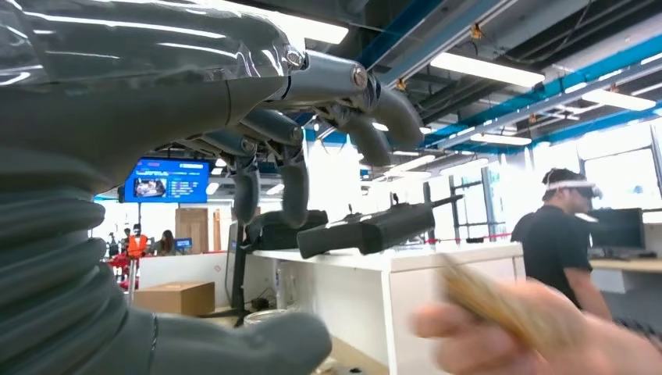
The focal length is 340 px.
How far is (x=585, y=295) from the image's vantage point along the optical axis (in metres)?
1.371

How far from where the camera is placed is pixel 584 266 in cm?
139.1

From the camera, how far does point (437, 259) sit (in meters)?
0.378

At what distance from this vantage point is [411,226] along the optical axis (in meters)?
0.449

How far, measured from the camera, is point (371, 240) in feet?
1.367
